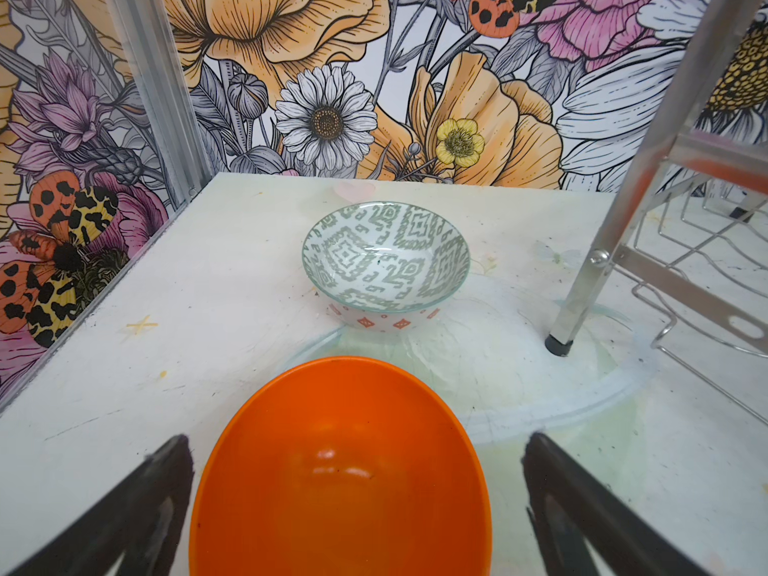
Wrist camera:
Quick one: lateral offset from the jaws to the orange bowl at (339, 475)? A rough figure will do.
Approximately 8 millimetres to the left.
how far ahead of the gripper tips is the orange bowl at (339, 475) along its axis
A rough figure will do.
47 millimetres from the fingertips.
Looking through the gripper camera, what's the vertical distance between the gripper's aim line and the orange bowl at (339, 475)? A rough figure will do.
Should be 78 millimetres down.
